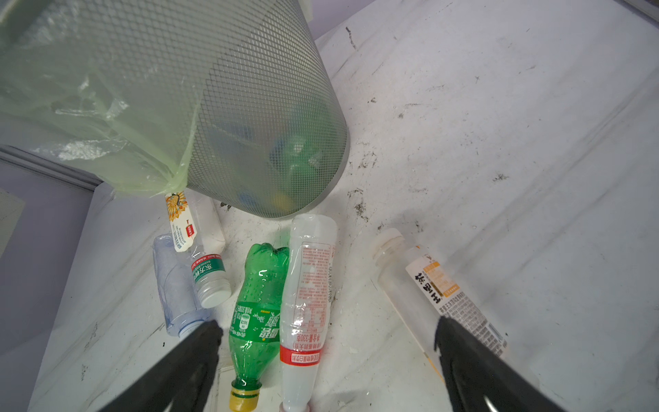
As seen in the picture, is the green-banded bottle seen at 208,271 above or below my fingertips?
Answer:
Above
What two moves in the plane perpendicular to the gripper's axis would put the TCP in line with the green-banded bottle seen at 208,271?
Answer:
0.166 m to the left, 0.138 m down
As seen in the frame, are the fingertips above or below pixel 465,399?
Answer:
Above
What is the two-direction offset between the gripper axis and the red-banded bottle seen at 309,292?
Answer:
0.019 m to the left, 0.099 m down
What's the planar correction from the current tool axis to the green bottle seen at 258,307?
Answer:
0.076 m to the left, 0.127 m down
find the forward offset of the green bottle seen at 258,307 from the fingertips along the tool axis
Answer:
0.118 m
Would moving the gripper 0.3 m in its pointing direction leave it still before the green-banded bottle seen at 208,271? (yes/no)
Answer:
No
